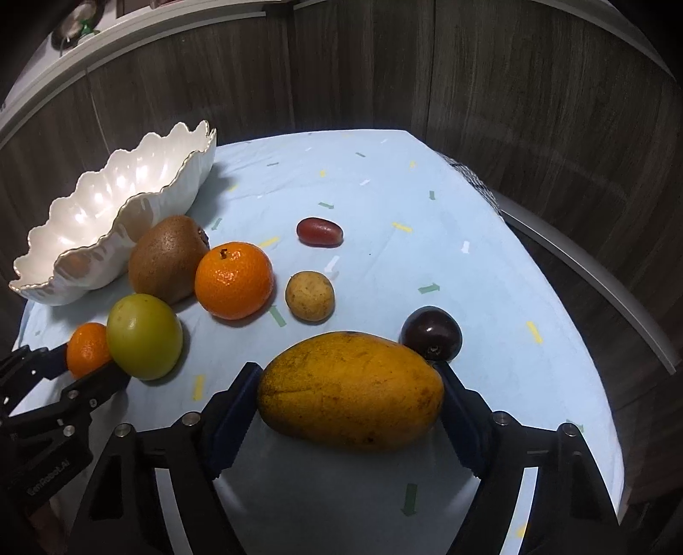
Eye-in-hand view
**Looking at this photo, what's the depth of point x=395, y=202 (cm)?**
21 centimetres or so.

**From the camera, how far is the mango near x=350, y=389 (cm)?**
Looks like 9 centimetres.

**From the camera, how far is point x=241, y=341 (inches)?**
The depth is 5 inches.

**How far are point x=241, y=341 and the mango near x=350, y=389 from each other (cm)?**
It's about 8 centimetres.

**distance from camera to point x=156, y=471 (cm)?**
Depth: 9 centimetres.

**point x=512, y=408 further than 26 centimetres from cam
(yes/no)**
no

